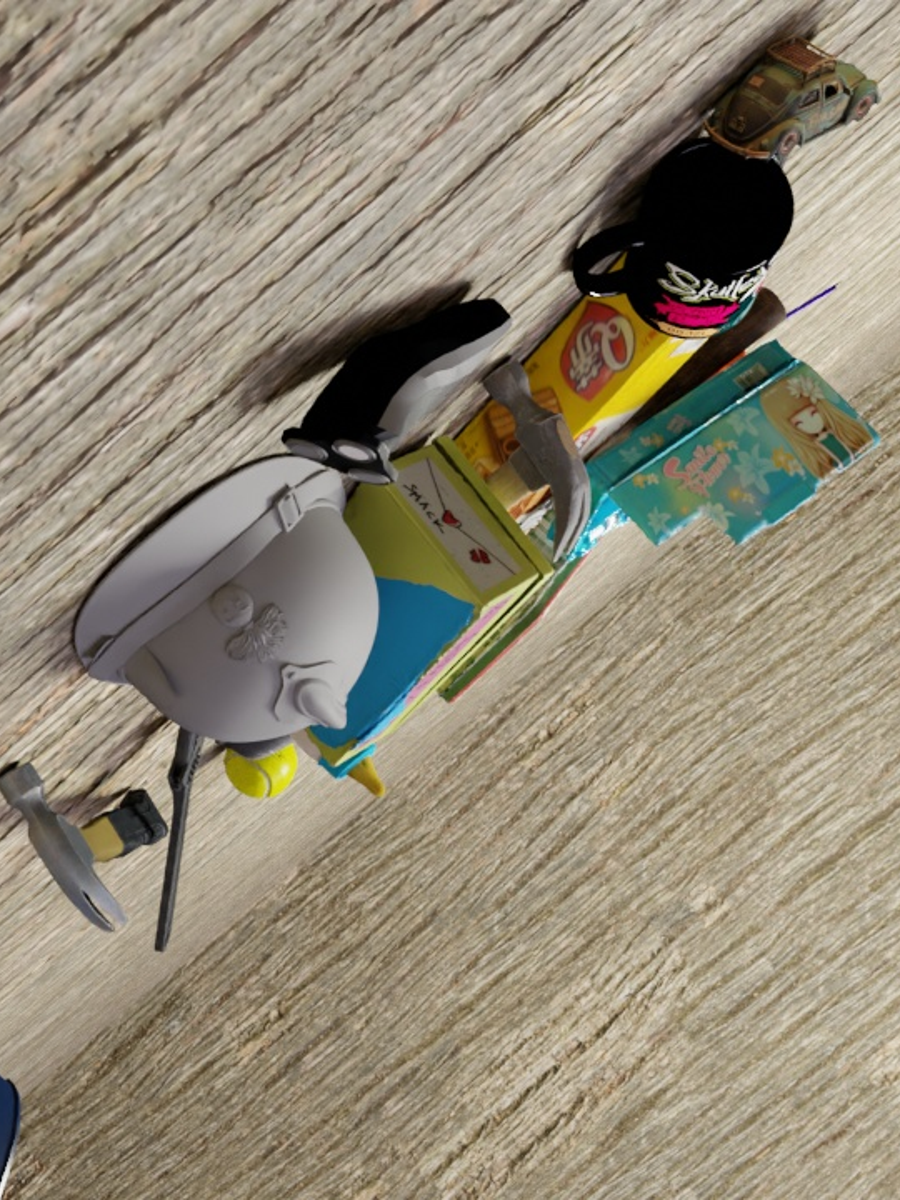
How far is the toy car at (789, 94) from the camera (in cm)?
82.5
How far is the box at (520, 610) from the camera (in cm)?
117.3
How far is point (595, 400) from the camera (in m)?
1.010
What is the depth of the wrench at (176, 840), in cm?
118.6
